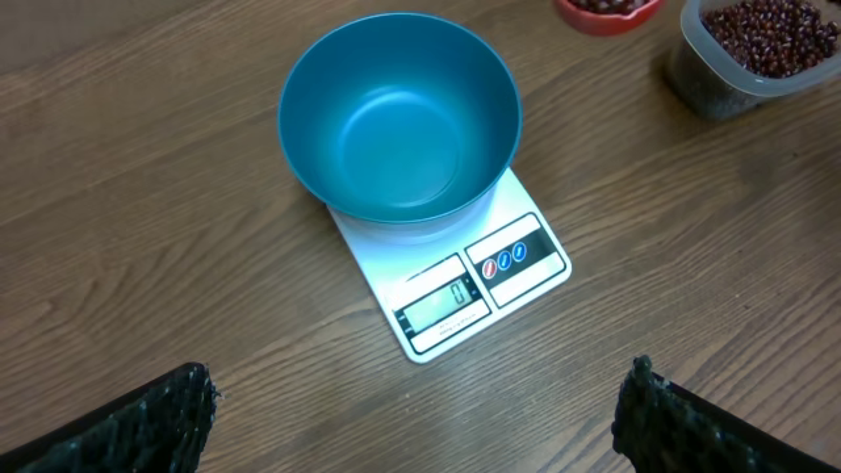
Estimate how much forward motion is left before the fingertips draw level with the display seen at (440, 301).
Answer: About 21 cm.
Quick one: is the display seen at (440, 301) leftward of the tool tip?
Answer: No.
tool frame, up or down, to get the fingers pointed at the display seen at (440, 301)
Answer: Down.
